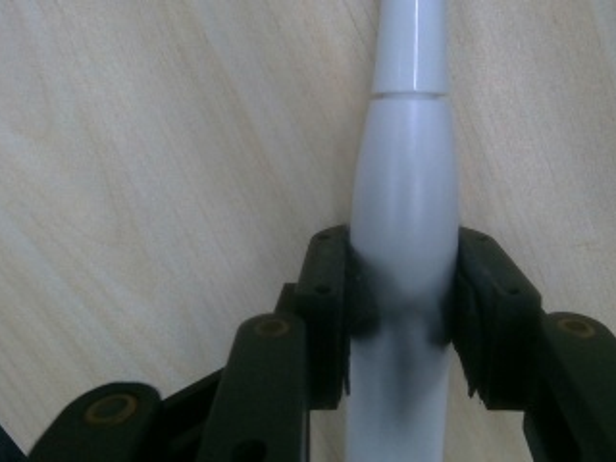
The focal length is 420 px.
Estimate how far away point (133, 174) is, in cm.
10.6
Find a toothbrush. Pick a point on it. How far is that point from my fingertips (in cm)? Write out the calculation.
Where the fingertips would meet: at (392, 263), depth ~ 11.2 cm
Toothbrush: at (407, 203), depth ~ 8.0 cm
Forward = object depth - fingertip depth = 8.0 - 11.2 = -3.2 cm
Right of the fingertips ~ 0.0 cm
Down from the fingertips ~ -1.4 cm
Straight-line distance = sqrt(forward**2 + right**2 + down**2) = sqrt((-3.2)**2 + 0.0**2 + (-1.4)**2) = 3.5 cm
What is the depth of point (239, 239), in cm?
11.0
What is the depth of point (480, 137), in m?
0.102
